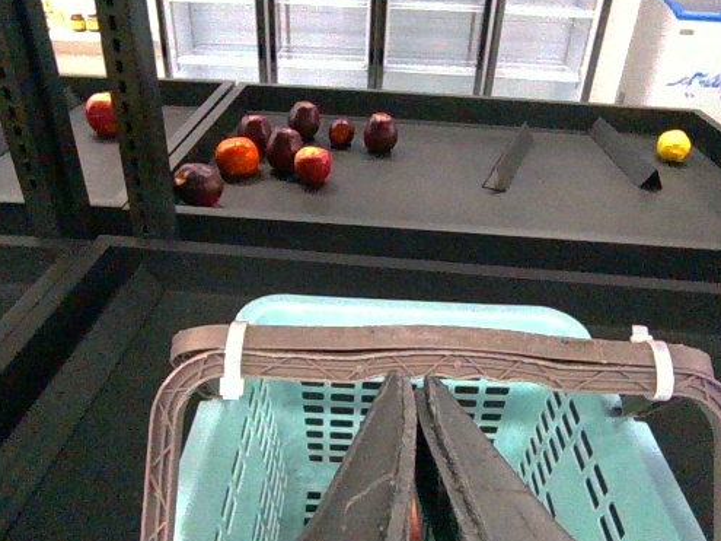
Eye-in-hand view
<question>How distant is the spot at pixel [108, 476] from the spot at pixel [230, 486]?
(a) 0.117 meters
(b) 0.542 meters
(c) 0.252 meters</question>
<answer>(c)</answer>
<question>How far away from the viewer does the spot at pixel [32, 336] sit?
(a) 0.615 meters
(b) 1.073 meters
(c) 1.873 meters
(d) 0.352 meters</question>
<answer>(a)</answer>
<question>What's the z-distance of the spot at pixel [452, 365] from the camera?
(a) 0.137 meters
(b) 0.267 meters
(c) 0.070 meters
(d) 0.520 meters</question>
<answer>(b)</answer>
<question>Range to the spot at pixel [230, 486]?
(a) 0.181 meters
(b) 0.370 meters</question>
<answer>(b)</answer>
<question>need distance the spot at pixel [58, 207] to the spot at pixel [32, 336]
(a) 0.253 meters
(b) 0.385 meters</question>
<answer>(a)</answer>
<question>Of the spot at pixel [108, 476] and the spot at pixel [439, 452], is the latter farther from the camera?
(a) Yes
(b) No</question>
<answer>(b)</answer>
